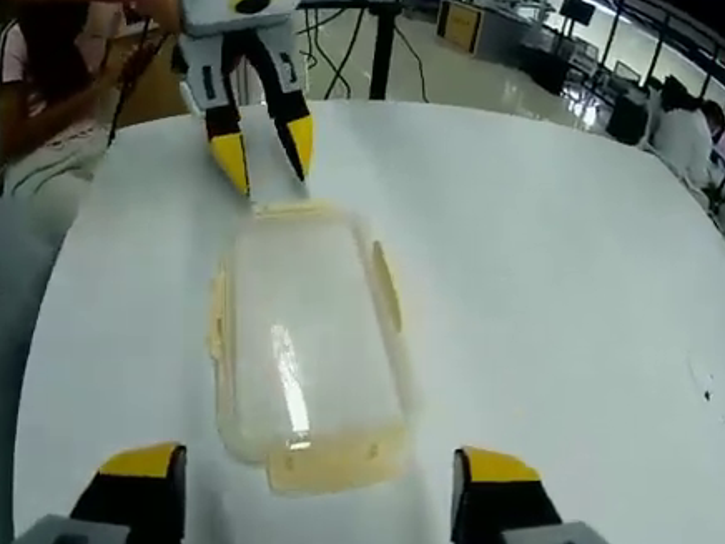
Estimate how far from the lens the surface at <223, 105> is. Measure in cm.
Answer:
21.6 centimetres
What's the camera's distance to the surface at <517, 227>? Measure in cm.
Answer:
31.2 centimetres
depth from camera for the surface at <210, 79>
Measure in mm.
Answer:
205 millimetres
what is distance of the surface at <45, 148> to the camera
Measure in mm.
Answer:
503 millimetres
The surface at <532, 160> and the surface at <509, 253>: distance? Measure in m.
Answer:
0.215 metres
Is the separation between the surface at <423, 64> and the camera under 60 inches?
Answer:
nope
